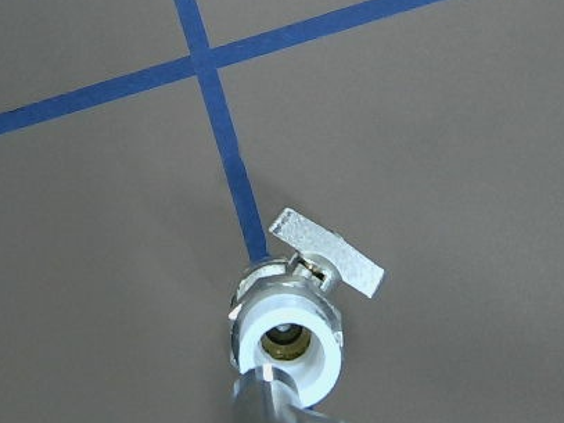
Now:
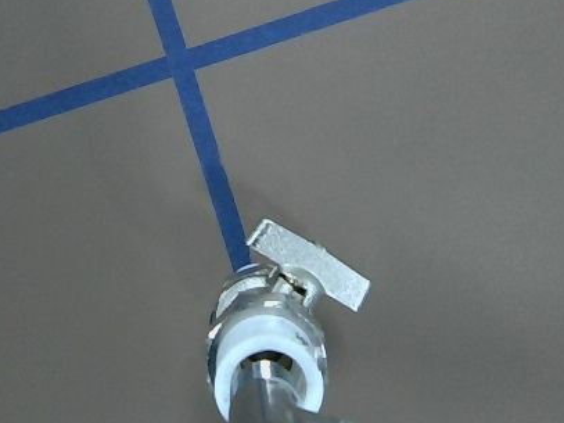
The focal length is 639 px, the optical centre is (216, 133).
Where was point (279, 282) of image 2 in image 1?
[298, 267]
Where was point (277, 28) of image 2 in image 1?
[296, 31]
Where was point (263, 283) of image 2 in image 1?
[283, 270]
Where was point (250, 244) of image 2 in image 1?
[270, 232]
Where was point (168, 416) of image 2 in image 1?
[185, 402]
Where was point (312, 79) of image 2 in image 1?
[328, 80]
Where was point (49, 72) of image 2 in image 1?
[80, 69]
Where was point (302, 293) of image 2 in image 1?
[321, 277]
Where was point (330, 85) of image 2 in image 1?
[345, 85]
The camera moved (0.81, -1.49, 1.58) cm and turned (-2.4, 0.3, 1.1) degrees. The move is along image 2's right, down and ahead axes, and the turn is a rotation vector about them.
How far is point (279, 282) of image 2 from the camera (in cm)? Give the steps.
Same point in image 1: (298, 267)
Lens distortion: small
With the camera's turn undone = (298, 267) rotated by (2.4, -0.3, -1.1) degrees = (296, 238)
Shift in y = 238 − 282 = -44 px
Pixels from centre = 238 − 133 = 105 px
Depth = (focal length × move down − pixels from centre × move ahead) ÷ shift = (639 × (-1.49) − 105 × 1.58) ÷ (-44) = (-952.11 − 165.9) ÷ (-44) = -1118.01 ÷ (-44) = 25.4 cm
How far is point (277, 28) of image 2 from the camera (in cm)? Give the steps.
Same point in image 1: (296, 31)
Lens distortion: small
With the camera's turn undone = (296, 31) rotated by (2.4, -0.3, -1.1) degrees = (291, 2)
Shift in y = 2 − 28 = -26 px
Pixels from centre = 2 − 133 = -131 px
Depth = (focal length × move down − pixels from centre × move ahead) ÷ shift = (639 × (-1.49) − (-131) × 1.58) ÷ (-26) = (-952.11 − (-206.98)) ÷ (-26) = -745.13 ÷ (-26) = 28.7 cm
